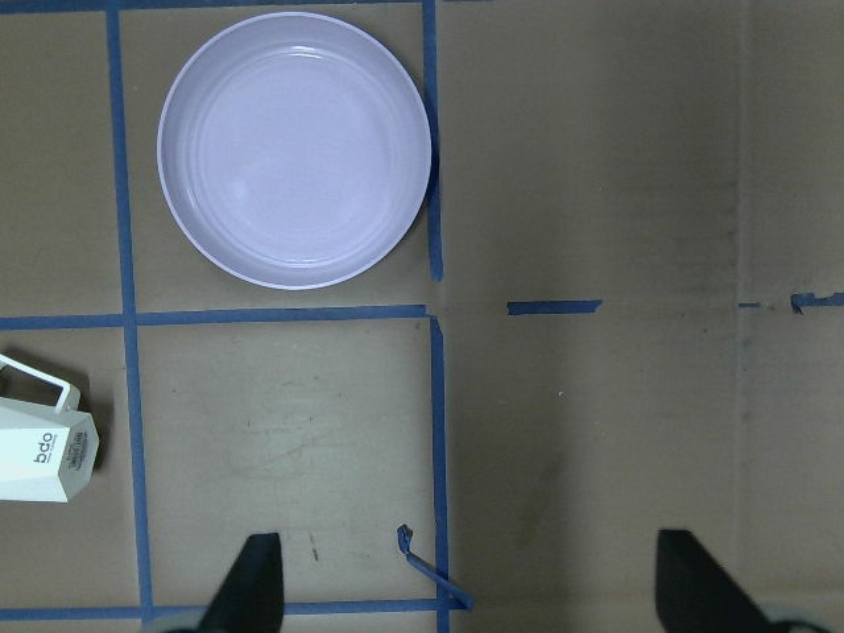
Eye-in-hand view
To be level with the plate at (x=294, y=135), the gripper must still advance 12.8 in.
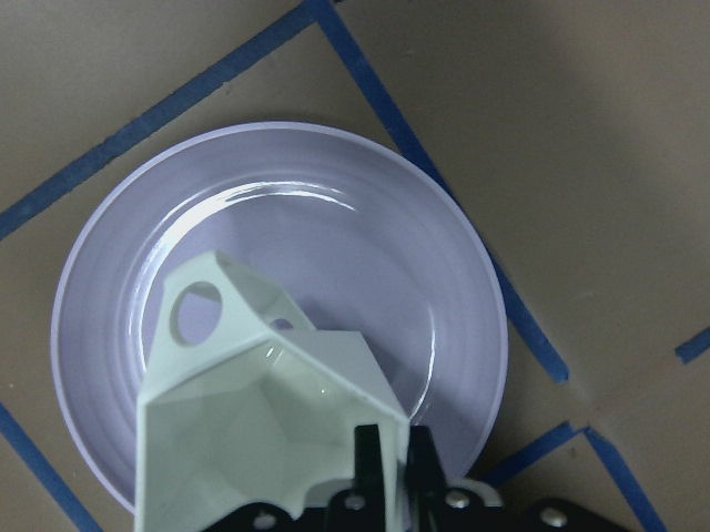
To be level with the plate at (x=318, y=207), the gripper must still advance 3.4 in.
